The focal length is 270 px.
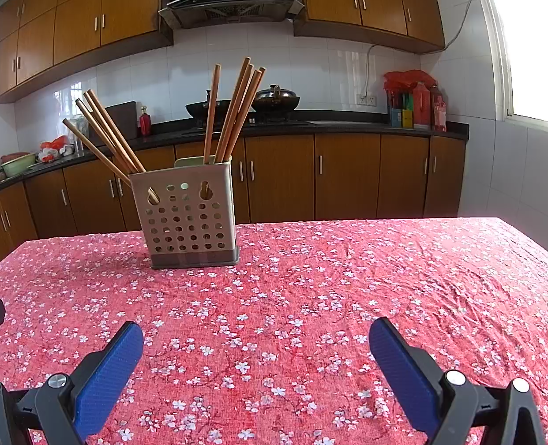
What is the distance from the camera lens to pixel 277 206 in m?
1.533

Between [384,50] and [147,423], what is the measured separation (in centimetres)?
245.4

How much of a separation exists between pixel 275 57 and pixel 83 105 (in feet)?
6.000

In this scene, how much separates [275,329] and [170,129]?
187.7 centimetres

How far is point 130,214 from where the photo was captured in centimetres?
142.4

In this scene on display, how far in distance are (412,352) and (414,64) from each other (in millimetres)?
2517

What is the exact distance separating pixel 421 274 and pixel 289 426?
270 millimetres

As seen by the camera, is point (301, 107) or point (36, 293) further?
point (301, 107)

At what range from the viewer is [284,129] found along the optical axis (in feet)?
4.536

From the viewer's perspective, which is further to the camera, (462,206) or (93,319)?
(462,206)

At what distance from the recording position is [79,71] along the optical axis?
4.829 feet

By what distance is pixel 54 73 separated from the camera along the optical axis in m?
1.272

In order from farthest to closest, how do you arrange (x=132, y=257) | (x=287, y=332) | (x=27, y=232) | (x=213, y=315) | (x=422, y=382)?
(x=27, y=232), (x=132, y=257), (x=213, y=315), (x=287, y=332), (x=422, y=382)

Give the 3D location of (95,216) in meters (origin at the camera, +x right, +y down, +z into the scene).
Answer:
(-1.074, -0.057, 1.392)

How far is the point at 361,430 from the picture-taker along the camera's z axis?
14.4 cm

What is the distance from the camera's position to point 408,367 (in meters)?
0.071

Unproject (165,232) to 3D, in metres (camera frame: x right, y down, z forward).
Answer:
(-0.145, 0.012, 0.344)

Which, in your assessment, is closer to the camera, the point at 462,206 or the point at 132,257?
the point at 132,257

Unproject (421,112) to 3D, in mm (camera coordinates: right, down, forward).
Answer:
(1044, -788, 1611)

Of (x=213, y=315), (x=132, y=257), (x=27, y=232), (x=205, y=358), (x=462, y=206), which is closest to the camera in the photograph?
(x=205, y=358)

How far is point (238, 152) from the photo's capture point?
1.397 metres

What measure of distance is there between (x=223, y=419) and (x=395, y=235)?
40.4 cm

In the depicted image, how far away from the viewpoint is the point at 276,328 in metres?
0.251
